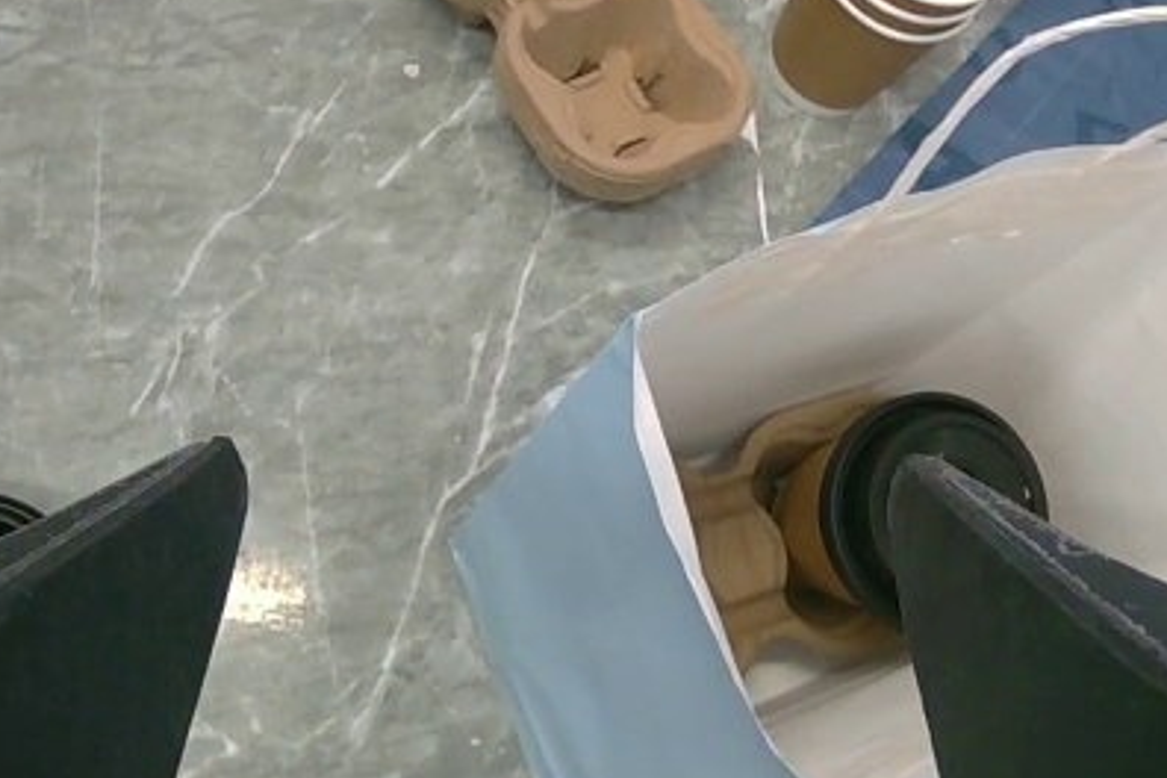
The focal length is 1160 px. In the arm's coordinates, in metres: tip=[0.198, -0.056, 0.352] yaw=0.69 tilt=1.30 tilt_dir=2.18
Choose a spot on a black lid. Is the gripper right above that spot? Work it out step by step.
Black lid: at (929, 422)
Going straight down, the gripper lands at: (344, 715)
Error right in the picture ≈ 0.185 m
Error up in the picture ≈ 0.097 m
Picture right, in the arm's axes = (cos(yaw), sin(yaw)) = (cos(0.69), sin(0.69)) = (0.771, 0.637)
Picture up, in the arm's axes = (-sin(yaw), cos(yaw)) = (-0.637, 0.771)
Move = error right × picture right + error up × picture up = 0.185 × (0.771, 0.637) + 0.097 × (-0.637, 0.771) = (0.081, 0.193) m
New position = tip + move = (0.198, -0.056) + (0.081, 0.193) = (0.279, 0.137) m
Length of the move = √(0.081² + 0.193²) = 0.209 m
Lined up (within 0.02 m)? 0.209 ≥ 0.02, so no
